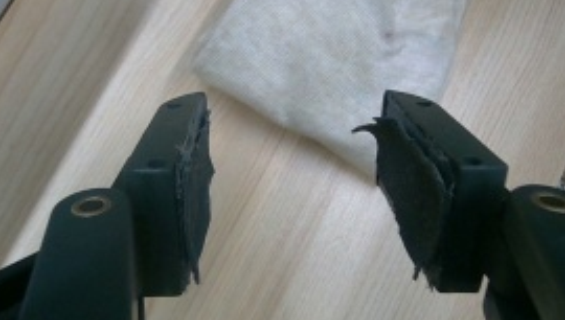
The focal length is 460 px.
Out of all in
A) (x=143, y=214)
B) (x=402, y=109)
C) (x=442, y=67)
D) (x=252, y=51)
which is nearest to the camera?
(x=143, y=214)

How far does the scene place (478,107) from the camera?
0.188 metres

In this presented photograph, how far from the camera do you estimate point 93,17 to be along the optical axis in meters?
0.165

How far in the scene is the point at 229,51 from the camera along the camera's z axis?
15.6 centimetres

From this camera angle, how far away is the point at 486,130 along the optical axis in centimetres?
18.8

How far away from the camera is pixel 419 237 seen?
3.52 inches

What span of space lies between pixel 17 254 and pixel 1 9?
0.086 metres

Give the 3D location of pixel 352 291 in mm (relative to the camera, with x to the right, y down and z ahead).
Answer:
(26, 49, 173)

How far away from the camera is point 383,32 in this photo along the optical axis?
0.566 ft

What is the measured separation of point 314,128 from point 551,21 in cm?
12.0

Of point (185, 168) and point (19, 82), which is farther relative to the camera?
point (19, 82)

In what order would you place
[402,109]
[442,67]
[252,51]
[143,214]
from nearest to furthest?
[143,214] → [402,109] → [252,51] → [442,67]

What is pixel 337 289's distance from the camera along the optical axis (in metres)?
0.172

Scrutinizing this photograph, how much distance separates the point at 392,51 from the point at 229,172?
0.078 meters

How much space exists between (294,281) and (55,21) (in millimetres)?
130

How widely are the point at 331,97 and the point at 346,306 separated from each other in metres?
0.077

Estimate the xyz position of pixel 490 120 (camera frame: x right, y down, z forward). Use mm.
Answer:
(85, -16, 188)

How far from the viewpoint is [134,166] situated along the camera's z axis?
7.8cm

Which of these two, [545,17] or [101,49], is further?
[545,17]

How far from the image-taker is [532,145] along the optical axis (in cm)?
19.1

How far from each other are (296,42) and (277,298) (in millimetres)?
92

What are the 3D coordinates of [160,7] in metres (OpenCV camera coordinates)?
(-0.047, -0.059, 0.169)
